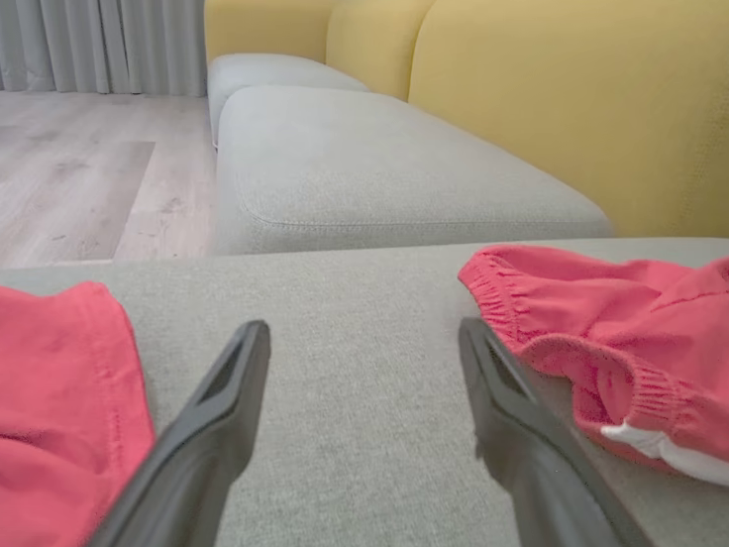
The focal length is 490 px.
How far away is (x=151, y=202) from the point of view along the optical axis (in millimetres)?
1488

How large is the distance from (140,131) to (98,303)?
2.371m

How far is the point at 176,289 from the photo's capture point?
32.1 cm

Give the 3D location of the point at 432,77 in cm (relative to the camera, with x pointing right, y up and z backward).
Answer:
(19.9, 57.2, -144.6)

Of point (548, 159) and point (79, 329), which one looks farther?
point (548, 159)

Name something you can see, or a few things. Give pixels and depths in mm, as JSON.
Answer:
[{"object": "yellow backrest", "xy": [619, 85], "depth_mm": 788}]

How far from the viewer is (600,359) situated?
0.698ft

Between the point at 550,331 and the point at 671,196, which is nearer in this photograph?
the point at 550,331

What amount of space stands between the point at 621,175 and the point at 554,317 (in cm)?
64.6

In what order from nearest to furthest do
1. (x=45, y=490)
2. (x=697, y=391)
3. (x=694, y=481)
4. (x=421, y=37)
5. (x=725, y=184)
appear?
(x=45, y=490), (x=697, y=391), (x=694, y=481), (x=725, y=184), (x=421, y=37)

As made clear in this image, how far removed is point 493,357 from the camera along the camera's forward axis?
0.320 feet

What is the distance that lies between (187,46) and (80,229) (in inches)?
93.43

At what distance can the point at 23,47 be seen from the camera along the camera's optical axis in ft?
9.531

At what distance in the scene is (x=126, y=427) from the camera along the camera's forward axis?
0.600 ft

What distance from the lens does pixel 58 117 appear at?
2.409 m

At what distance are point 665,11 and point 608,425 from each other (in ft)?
2.532

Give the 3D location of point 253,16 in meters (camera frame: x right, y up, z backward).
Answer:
(-0.567, 1.310, -2.513)

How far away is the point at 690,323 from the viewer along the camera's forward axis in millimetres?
231
